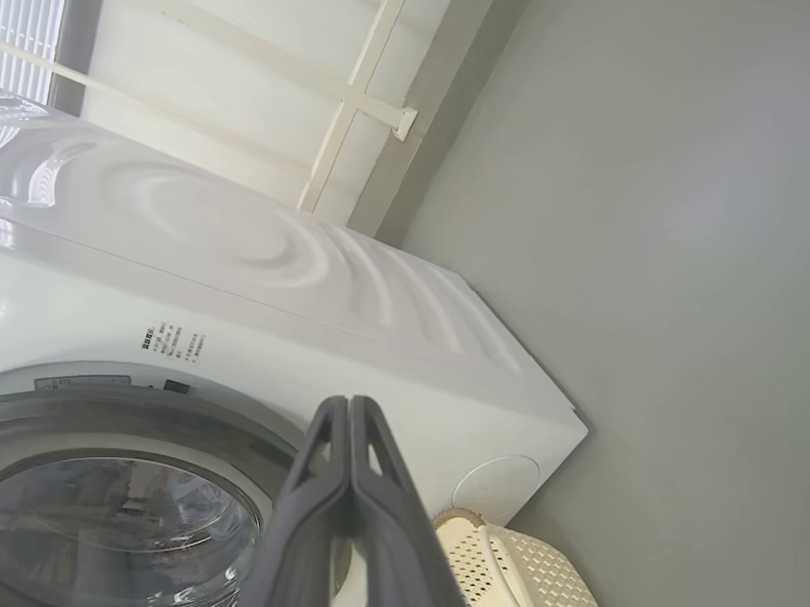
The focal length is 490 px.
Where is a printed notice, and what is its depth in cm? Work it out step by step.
Location: (172, 342)
Endpoints: (146, 332), (201, 350)
Size in the image = √((201 − 146)² + (350 − 332)²) = 58 px
Physical size ≈ 4.8 cm
Depth = focal length × physical size ÷ size in the image = 490 × 4.8 ÷ 58 = 40.6 cm
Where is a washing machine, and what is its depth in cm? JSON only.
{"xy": [38, 332], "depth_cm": 39.9}
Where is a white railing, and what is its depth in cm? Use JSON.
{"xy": [348, 91], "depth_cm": 119.8}
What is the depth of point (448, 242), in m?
1.052
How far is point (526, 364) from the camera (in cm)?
67.4
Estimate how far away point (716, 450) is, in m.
0.454
